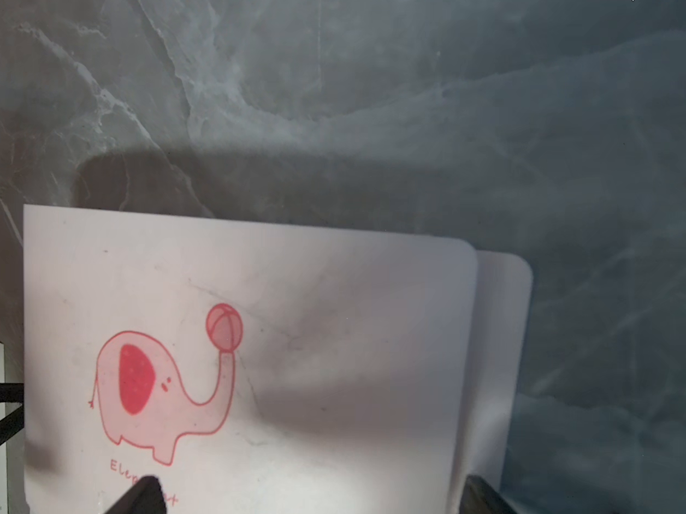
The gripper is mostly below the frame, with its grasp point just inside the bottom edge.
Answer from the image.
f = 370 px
(1) What is the remaining forward travel for the fingers to reach the white card at (x=307, y=329) in cm? Number only.
Solution: 2.6
(2) Looking through the wrist camera, do I go up or down to face the white card at (x=307, y=329) head-on?
Solution: up
